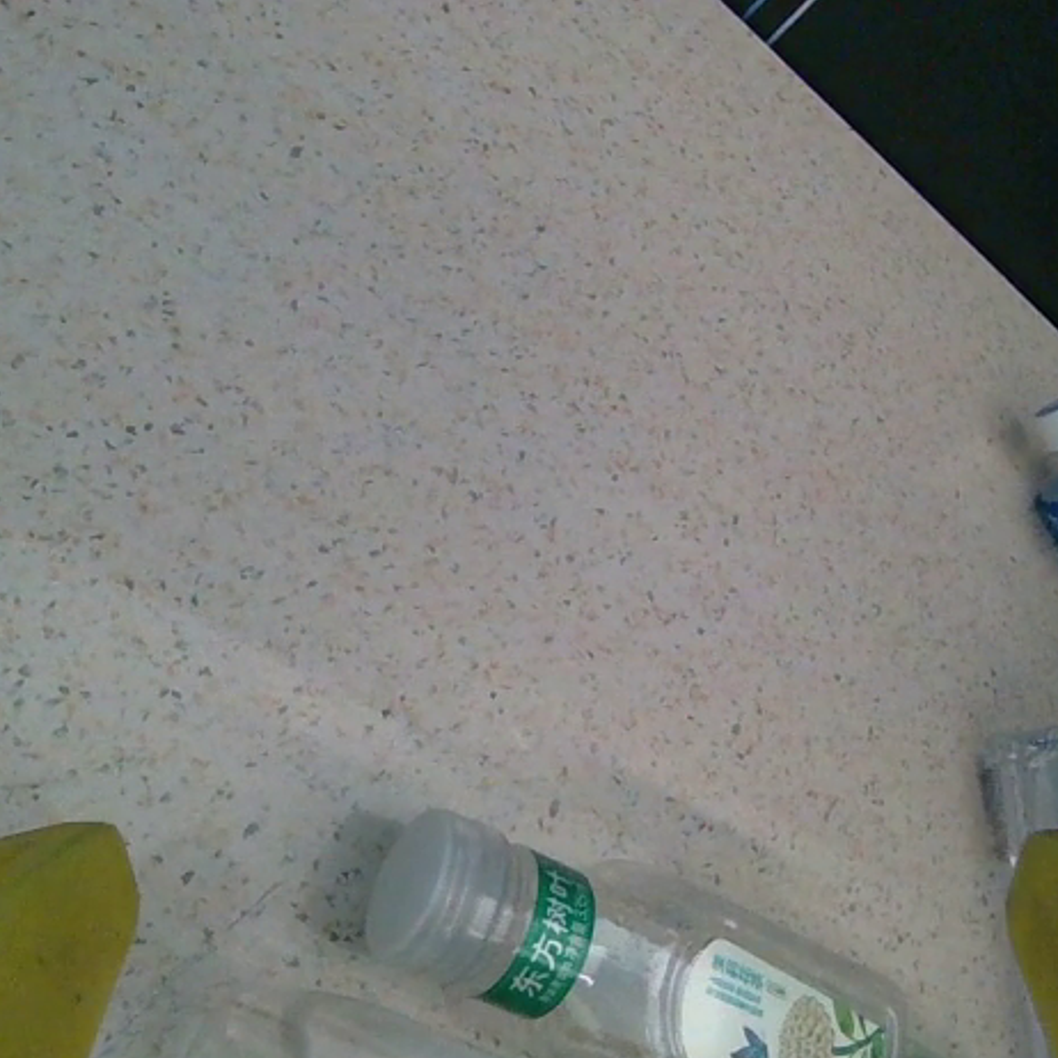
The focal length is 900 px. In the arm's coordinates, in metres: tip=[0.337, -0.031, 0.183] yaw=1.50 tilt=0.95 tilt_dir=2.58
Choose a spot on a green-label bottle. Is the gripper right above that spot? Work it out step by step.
Green-label bottle: at (601, 960)
Spot straight below the gripper: (203, 855)
Gap right in the picture ≈ 0.090 m
Gap up in the picture ≈ -0.025 m
Picture right, in the arm's axes = (cos(yaw), sin(yaw)) = (cos(1.50), sin(1.50)) = (0.071, 0.997)
Picture up, in the arm's axes = (-sin(yaw), cos(yaw)) = (-0.997, 0.071)
Move = gap right · picture right + gap up · picture up = 0.090 · (0.071, 0.997) + (-0.025) · (-0.997, 0.071) = (0.031, 0.088) m
Target = tip + move = (0.337, -0.031) + (0.031, 0.088) = (0.368, 0.057) m
Length of the move = √(0.031² + 0.088²) = 0.093 m
Lined up (within 0.02 m)? 0.093 ≥ 0.02, so no
